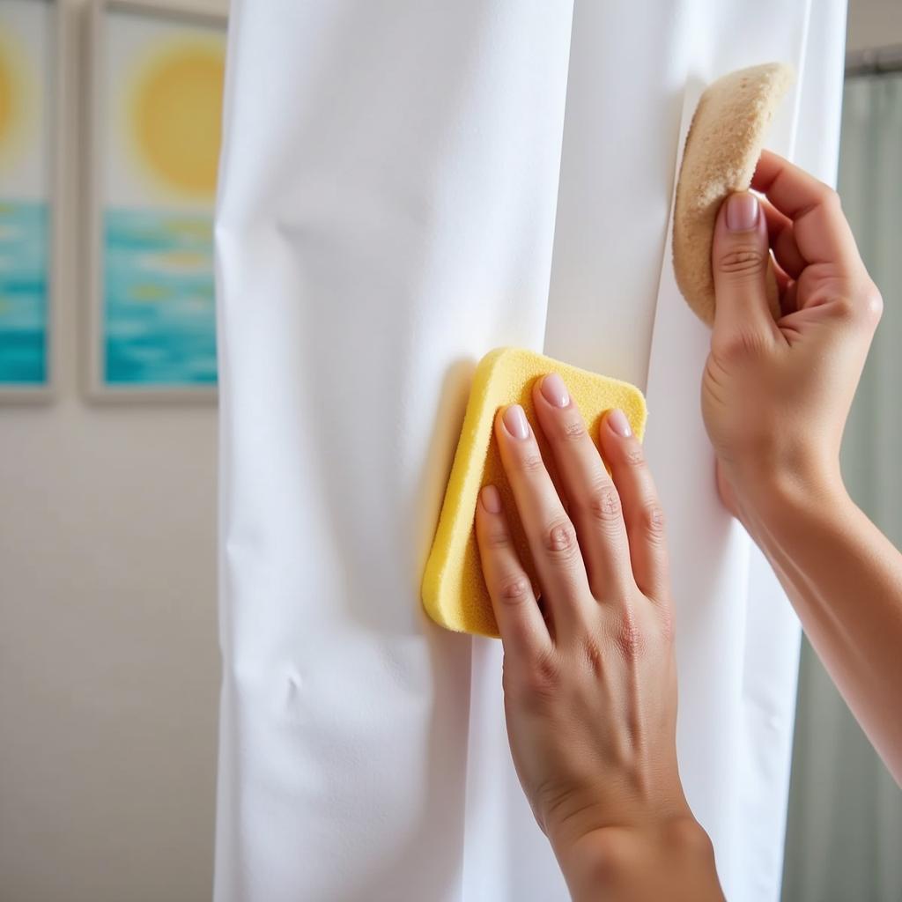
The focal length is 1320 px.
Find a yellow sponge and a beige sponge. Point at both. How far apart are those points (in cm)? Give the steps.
Yellow sponge: pixel (484, 466), depth ~ 48.8 cm
Beige sponge: pixel (721, 171), depth ~ 50.4 cm
Gap in the image plane ~ 14.6 cm
Depth gap = 50.4 - 48.8 = 1.6 cm
Total distance = sqrt(gap in the image plane**2 + depth gap**2) = sqrt(14.6**2 + 1.6**2) = 14.7 cm
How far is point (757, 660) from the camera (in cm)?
61.7
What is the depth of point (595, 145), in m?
0.528
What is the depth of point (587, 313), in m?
0.537
